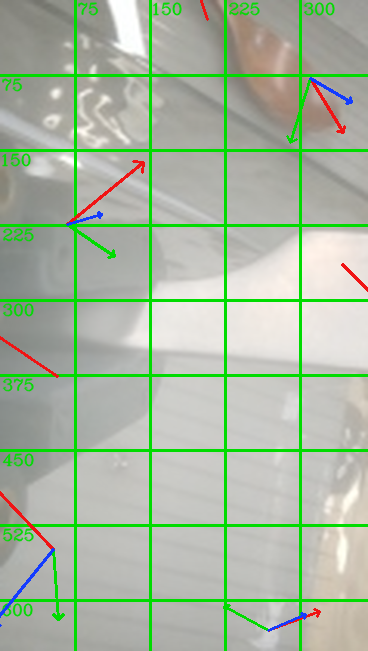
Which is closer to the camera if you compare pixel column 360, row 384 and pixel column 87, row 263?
pixel column 87, row 263
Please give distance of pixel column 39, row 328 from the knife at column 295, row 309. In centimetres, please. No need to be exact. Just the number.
4
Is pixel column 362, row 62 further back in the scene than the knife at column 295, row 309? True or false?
True.
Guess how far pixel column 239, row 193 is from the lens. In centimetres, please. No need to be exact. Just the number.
28
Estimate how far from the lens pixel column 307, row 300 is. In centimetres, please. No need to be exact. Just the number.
9
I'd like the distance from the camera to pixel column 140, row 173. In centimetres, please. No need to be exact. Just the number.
29
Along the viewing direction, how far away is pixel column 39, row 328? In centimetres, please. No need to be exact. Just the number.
9
